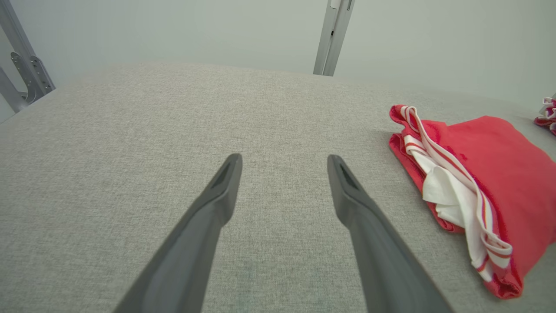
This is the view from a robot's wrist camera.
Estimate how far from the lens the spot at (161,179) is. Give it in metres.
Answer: 0.195 metres
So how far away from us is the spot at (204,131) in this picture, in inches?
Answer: 9.8 inches
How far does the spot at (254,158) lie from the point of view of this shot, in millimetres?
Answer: 225 millimetres
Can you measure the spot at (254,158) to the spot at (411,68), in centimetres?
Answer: 78.4 centimetres
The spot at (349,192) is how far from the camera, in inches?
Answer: 3.1 inches
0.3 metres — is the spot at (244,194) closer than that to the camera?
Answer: yep
